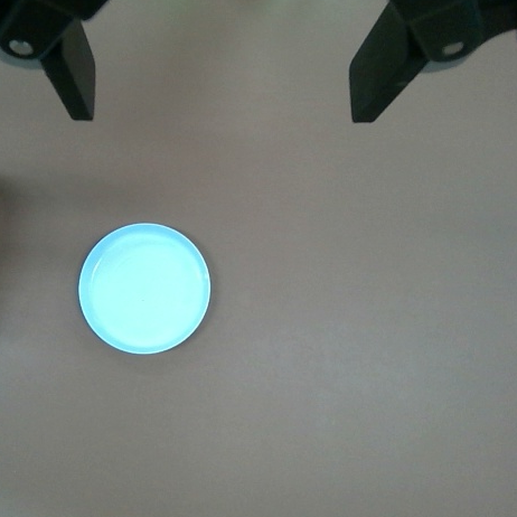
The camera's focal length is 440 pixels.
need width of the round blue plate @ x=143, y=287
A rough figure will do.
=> 19 cm
